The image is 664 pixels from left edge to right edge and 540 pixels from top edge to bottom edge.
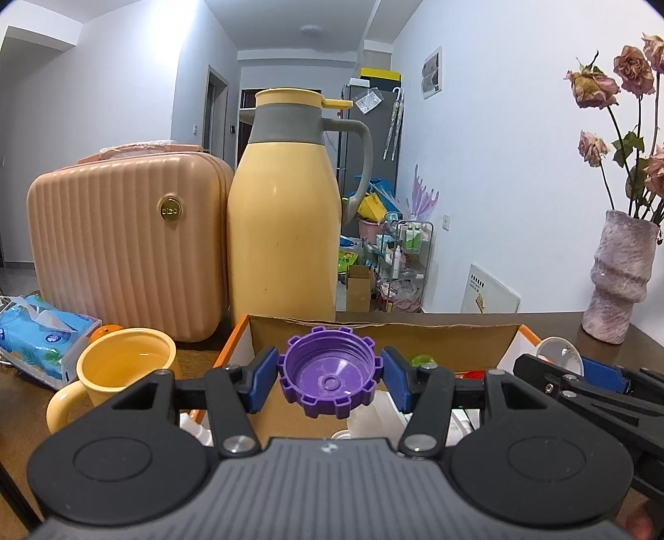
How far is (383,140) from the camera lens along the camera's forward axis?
266.0 cm

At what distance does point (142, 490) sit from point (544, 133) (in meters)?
1.23

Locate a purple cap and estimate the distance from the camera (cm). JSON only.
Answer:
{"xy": [330, 381], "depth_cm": 14.4}

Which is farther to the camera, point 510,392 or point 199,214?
point 199,214

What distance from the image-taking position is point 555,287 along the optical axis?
81.9 centimetres

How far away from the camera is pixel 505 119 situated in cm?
104.3

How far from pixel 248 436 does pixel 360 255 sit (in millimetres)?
2634

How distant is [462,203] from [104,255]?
1590 mm

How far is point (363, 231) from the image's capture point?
2.67 meters

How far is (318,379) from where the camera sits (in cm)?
14.5

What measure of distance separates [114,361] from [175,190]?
0.18m

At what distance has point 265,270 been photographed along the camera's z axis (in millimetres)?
331

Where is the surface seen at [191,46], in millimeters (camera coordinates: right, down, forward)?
(-1264, -2088, 2021)

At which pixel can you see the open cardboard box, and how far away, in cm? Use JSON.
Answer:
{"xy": [415, 334], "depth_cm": 32.5}

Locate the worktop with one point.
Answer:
(25, 398)

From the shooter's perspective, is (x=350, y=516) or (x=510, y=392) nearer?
(x=350, y=516)

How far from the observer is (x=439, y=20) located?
59.38 inches

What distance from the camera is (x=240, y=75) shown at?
370.4cm

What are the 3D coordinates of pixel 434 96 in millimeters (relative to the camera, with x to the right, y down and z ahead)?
(707, -1231, 1781)

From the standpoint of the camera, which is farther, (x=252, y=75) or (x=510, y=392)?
(x=252, y=75)
